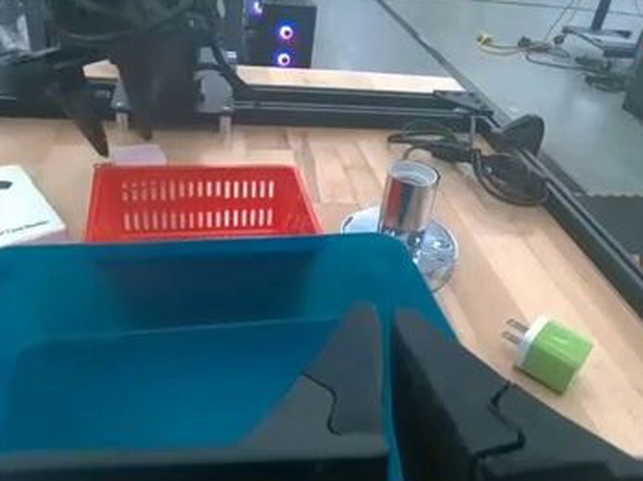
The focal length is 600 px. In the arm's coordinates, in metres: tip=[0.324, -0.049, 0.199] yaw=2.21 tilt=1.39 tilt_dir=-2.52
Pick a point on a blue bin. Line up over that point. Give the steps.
Blue bin: at (122, 380)
Where the gripper would land: below the image
Gap right in the image ≈ -0.117 m
Gap up in the image ≈ 0.179 m
Image right, in the arm's axes = (cos(yaw), sin(yaw)) = (cos(2.21), sin(2.21)) = (-0.597, 0.803)
Image up, in the arm's axes = (-sin(yaw), cos(yaw)) = (-0.803, -0.597)
Move = gap right · image right + gap up · image up = -0.117 · (-0.597, 0.803) + 0.179 · (-0.803, -0.597) = (-0.074, -0.201) m
Target = tip + move = (0.324, -0.049) + (-0.074, -0.201) = (0.250, -0.250) m
Distance to move = √((-0.074)² + (-0.201)²) = 0.214 m
Already lined up (within 0.02 m)? 0.214 ≥ 0.02, so no
